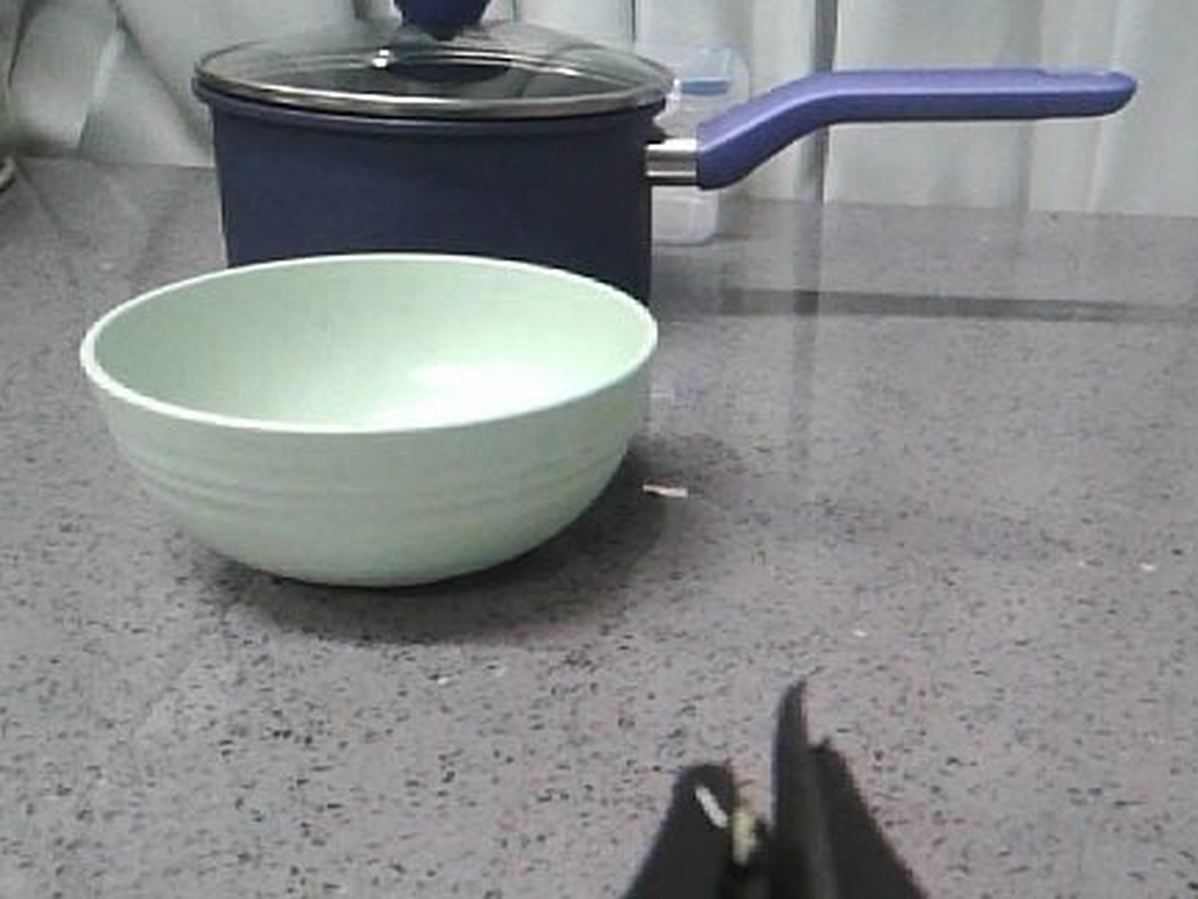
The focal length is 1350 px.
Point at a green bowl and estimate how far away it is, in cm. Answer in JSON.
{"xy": [370, 464], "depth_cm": 27.5}
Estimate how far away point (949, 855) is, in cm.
24.1
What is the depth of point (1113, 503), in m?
0.38
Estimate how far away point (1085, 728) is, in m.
0.28
